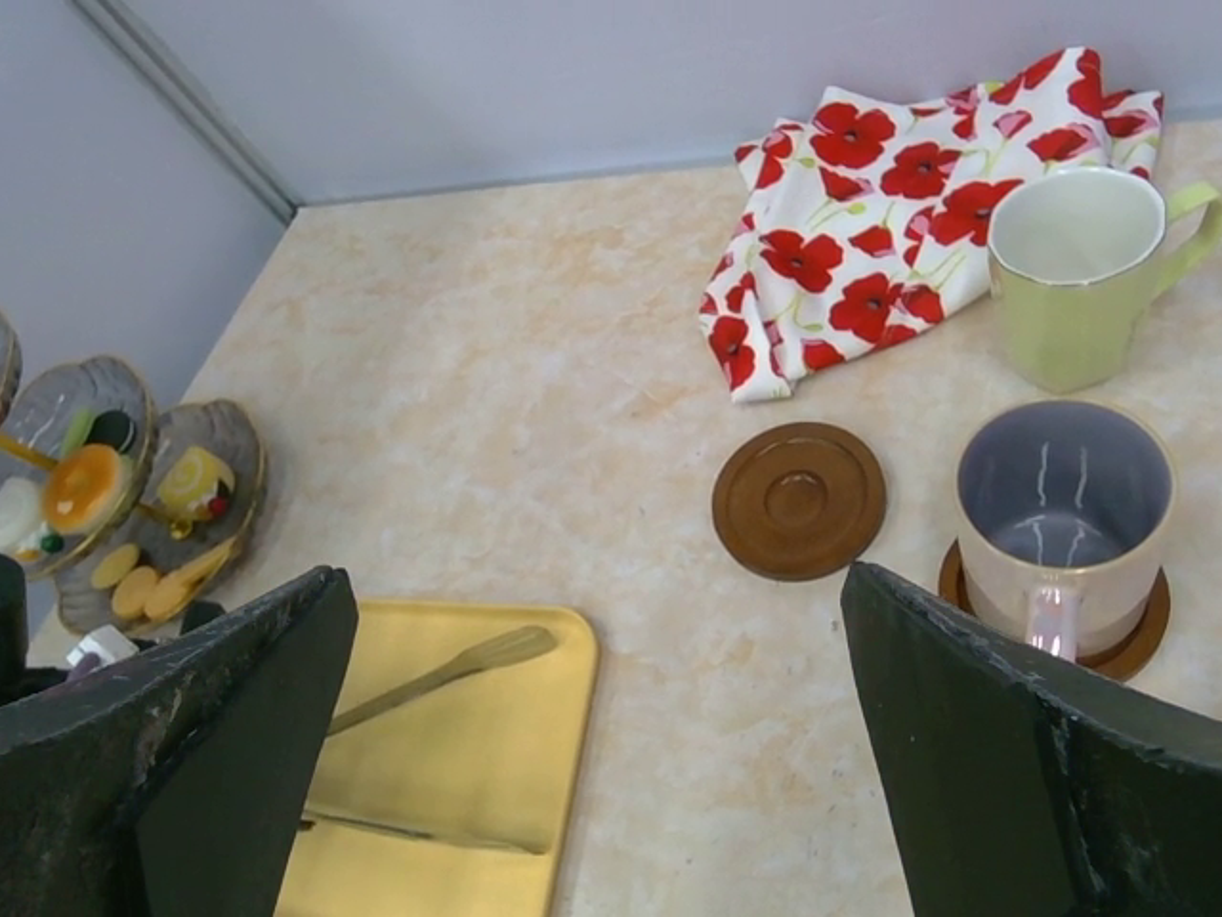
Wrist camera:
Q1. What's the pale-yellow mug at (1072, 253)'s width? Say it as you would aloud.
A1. Nine centimetres

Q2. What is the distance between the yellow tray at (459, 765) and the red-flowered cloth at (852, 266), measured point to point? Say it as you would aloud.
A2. Forty-four centimetres

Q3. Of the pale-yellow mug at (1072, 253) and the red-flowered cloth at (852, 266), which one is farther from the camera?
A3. The red-flowered cloth

